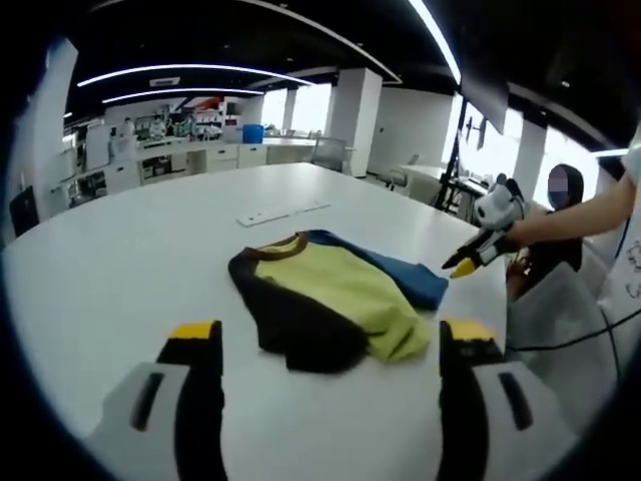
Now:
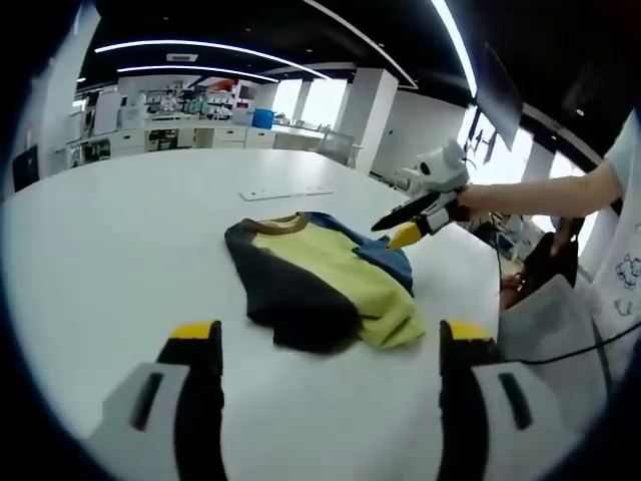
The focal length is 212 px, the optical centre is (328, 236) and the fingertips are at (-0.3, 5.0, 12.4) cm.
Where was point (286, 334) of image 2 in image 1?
[297, 359]
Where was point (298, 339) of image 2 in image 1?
[309, 362]
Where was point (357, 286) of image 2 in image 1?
[359, 305]
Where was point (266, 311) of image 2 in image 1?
[276, 338]
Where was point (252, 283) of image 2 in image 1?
[260, 314]
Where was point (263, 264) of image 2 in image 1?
[268, 294]
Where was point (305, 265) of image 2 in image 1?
[308, 289]
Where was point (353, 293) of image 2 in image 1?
[356, 313]
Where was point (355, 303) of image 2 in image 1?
[358, 323]
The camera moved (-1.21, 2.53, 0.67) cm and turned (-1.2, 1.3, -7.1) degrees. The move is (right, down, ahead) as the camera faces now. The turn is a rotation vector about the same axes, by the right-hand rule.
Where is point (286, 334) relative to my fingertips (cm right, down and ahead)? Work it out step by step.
Match in image 1: (297, 359)
Lens distortion: too large to triangulate
Depth by eye ≈ 19.9 cm
Right of the camera ≈ -4.4 cm
Down from the camera ≈ 10.1 cm
Offset = (right, down, depth) - fingertips = (-4.4, 10.1, 19.9) - (-0.3, 5.0, 12.4) = (-4.1, 5.1, 7.5) cm
Between the fingers? no
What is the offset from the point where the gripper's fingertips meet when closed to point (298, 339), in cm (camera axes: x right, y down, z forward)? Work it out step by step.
Match in image 1: (309, 362)
Lens distortion: too large to triangulate
Depth by eye ≈ 20.0 cm
Right of the camera ≈ -3.1 cm
Down from the camera ≈ 10.7 cm
Offset = (right, down, depth) - fingertips = (-3.1, 10.7, 20.0) - (-0.3, 5.0, 12.4) = (-2.8, 5.7, 7.6) cm
Between the fingers? no
